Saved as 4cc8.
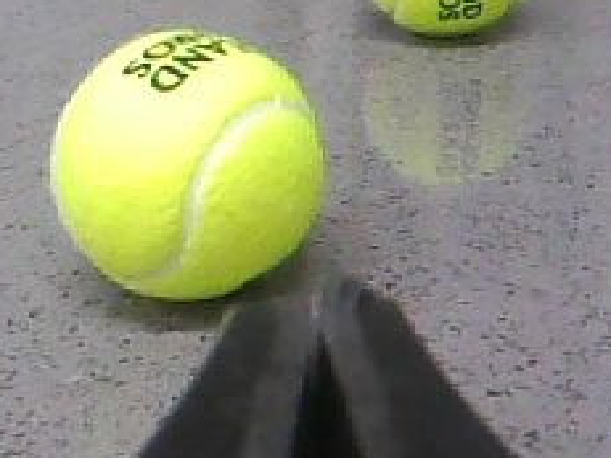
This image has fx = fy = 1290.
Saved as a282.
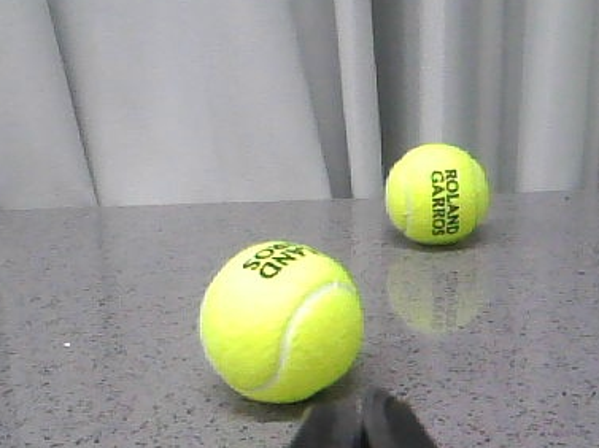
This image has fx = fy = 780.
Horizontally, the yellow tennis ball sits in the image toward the right.
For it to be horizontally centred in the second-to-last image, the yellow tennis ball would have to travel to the right.
